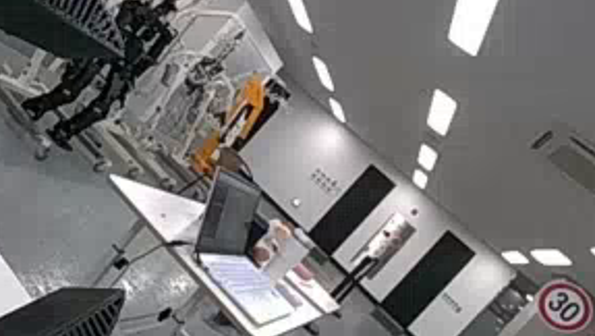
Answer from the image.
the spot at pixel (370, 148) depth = 8666 mm
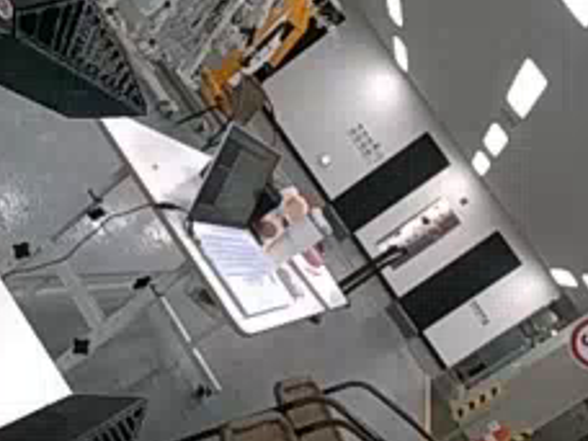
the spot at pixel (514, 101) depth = 5544 mm
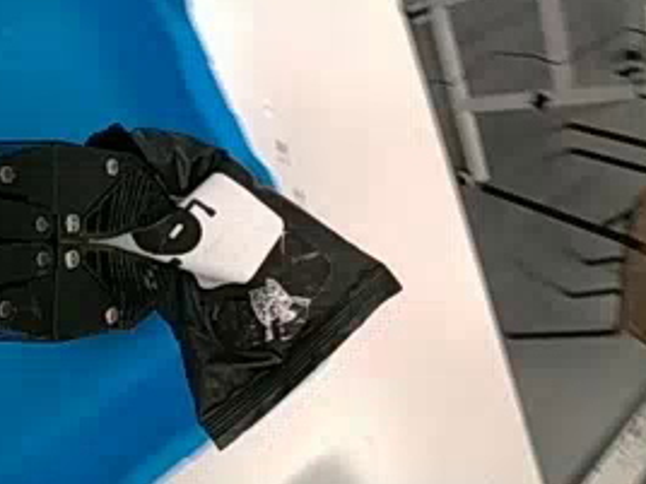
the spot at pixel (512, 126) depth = 1628 mm
